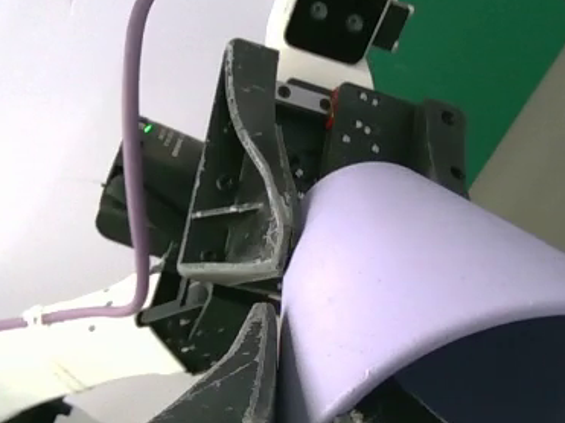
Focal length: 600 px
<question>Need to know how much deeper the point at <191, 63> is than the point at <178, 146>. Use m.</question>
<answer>0.463 m.</answer>
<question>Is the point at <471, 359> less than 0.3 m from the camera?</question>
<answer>Yes.</answer>
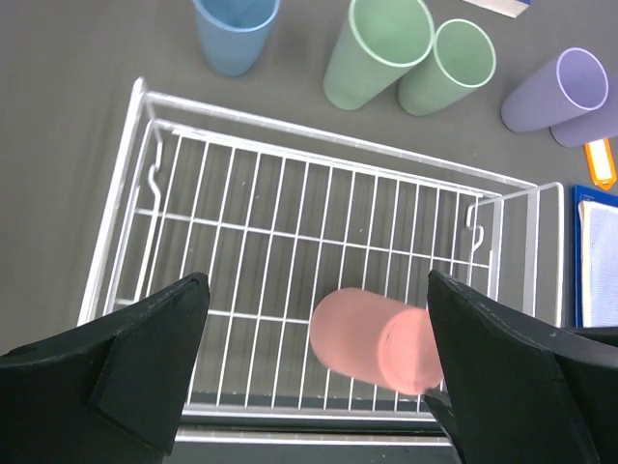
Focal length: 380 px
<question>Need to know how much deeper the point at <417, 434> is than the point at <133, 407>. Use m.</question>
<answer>0.322 m.</answer>
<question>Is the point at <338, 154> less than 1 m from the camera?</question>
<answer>Yes.</answer>
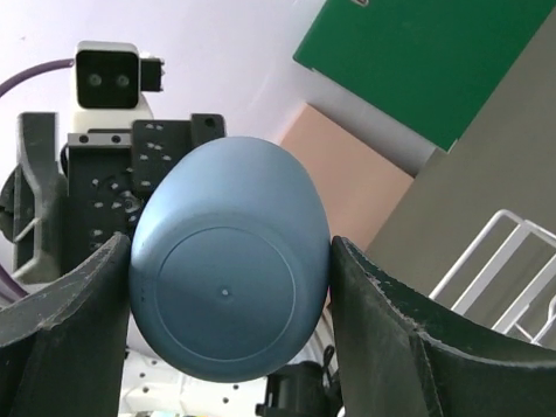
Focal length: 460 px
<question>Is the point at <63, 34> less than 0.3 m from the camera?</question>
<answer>No.</answer>
